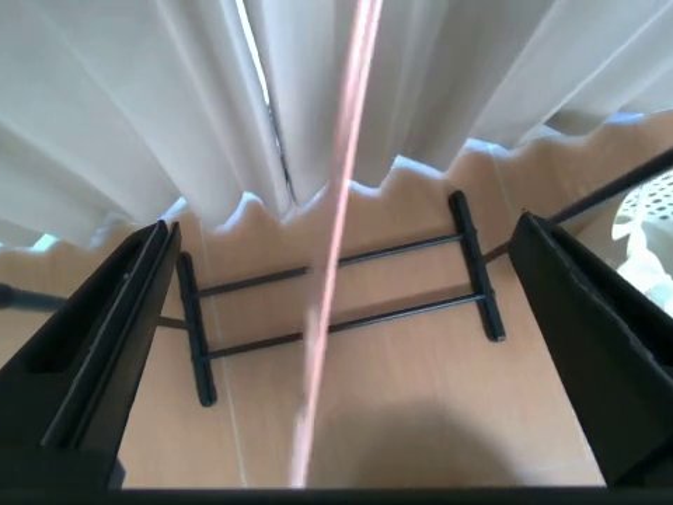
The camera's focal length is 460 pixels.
please estimate depth for the spot at pixel (386, 314) 119.9 centimetres
What's the range from the camera to the spot at pixel (463, 243)? 124.6 centimetres
Straight-line distance, the spot at pixel (267, 46) to the spot at pixel (171, 195)? 61.1 centimetres
Let me know the depth of the spot at pixel (494, 373). 118.5 centimetres
